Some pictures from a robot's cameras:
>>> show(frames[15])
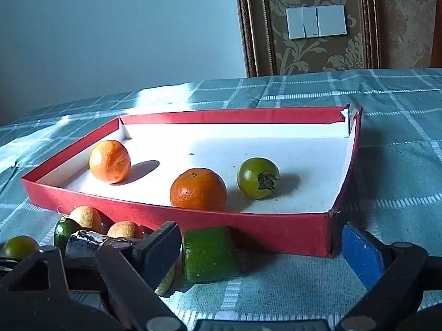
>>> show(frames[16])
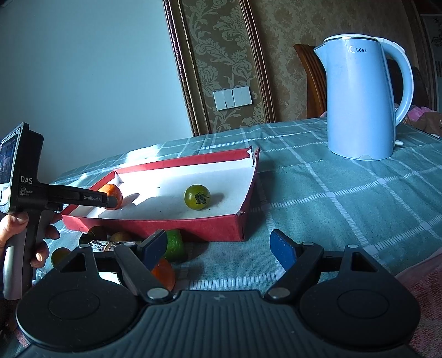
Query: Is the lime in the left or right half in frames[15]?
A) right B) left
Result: B
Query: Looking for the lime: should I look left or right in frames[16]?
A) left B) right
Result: A
